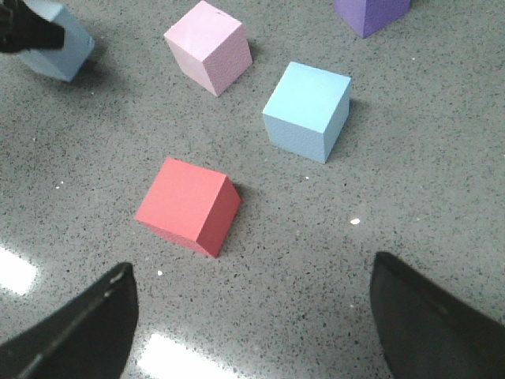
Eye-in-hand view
Horizontal alignment with the purple cube located at <365, 16> requires moving which way, left or right?
I'd say right.
Horizontal alignment with the blue block located at <305, 112> requires moving which way, left or right?
I'd say right.
Horizontal alignment with the textured red cube located at <192, 201> requires moving which way, left or right?
I'd say left.
For alignment with the purple cube located at <365, 16>, how much vertical motion in the tool frame does the gripper need? No need to be exact.
Roughly 9 cm up.
